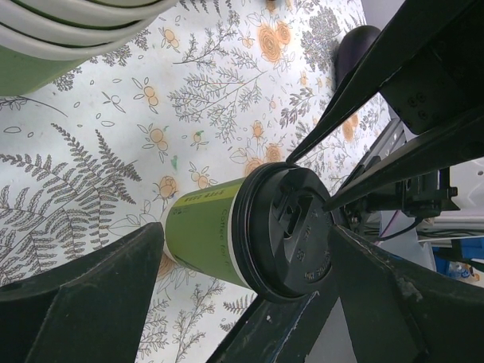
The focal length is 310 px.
### What is the current distance between the fingertips and the black lid located at x=282, y=197 (cm)? Answer in JSON.
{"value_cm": 3.8}

### What is the current distance between the fingertips and the takeout coffee cup located at x=253, y=231 (cm)? Answer in JSON.
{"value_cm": 2.2}

